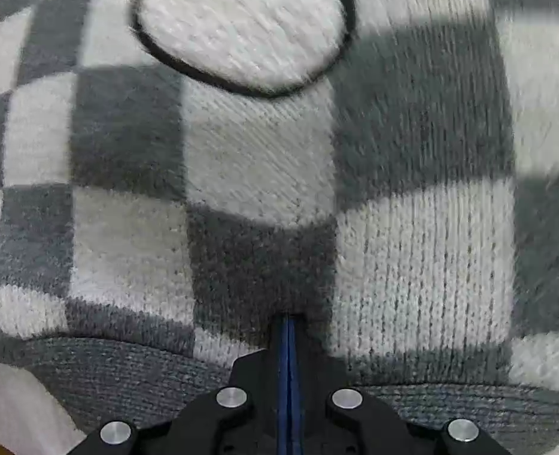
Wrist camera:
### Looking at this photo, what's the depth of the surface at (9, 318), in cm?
14.6

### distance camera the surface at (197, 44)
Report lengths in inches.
5.1

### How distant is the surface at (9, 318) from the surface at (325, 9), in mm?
200

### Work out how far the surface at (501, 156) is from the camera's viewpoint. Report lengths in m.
0.101

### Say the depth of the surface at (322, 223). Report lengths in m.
0.115

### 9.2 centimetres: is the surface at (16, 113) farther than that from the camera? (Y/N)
Y

